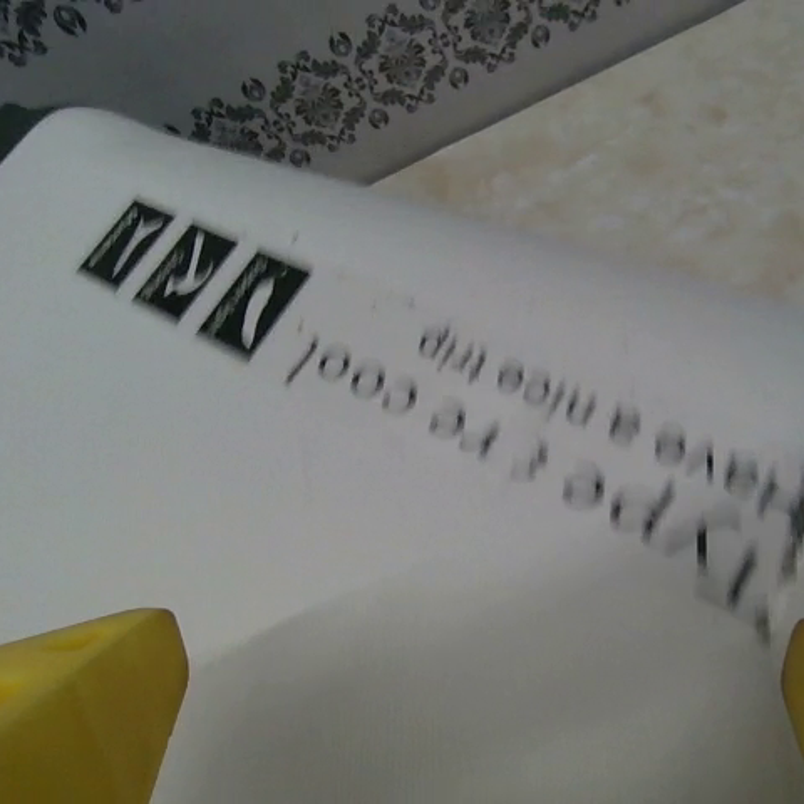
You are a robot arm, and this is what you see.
Q: Lateral offset direction of the small dark badge at pixel column 252, row 305 relative to the TCP: left or right?
A: left
Q: Which side would I find the printed label at pixel column 114, row 258 on relative to my fingers, left or right?
A: left
Q: From the tips of the fingers, how far forward along the approach axis is the printed label at pixel column 114, row 258?
A: 11.4 cm
